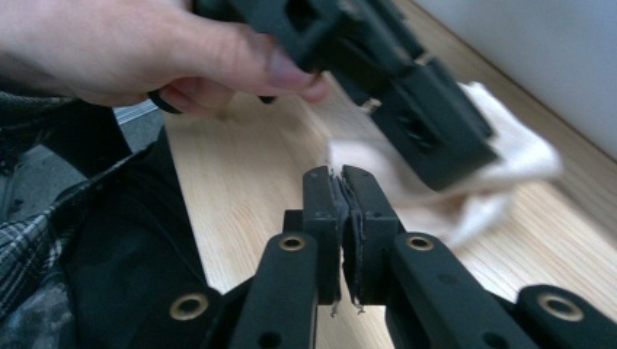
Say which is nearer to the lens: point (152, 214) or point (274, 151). point (274, 151)
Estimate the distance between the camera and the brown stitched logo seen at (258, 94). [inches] This image doesn't seem to have a brown stitched logo in it.
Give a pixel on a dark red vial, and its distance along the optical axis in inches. I don't see a dark red vial.
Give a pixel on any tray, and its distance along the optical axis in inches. I don't see any tray in this image.
